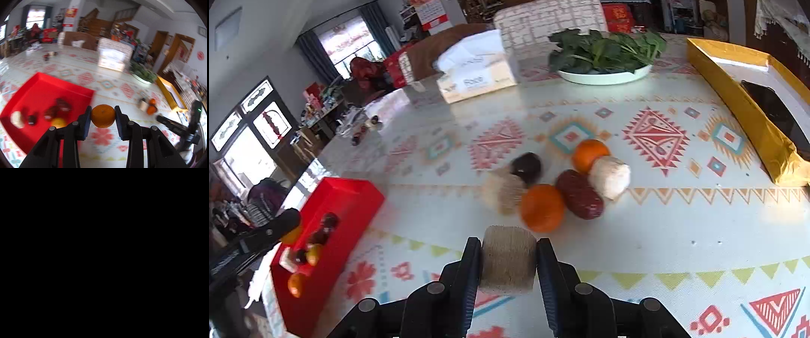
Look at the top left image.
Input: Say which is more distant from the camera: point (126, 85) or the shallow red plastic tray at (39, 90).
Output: From the camera's viewpoint, the farther of point (126, 85) and the shallow red plastic tray at (39, 90) is point (126, 85).
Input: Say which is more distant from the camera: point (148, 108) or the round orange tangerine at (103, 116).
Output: From the camera's viewpoint, the farther of point (148, 108) and the round orange tangerine at (103, 116) is point (148, 108).
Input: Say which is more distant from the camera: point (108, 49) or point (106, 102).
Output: From the camera's viewpoint, the farther of point (108, 49) and point (106, 102) is point (108, 49).
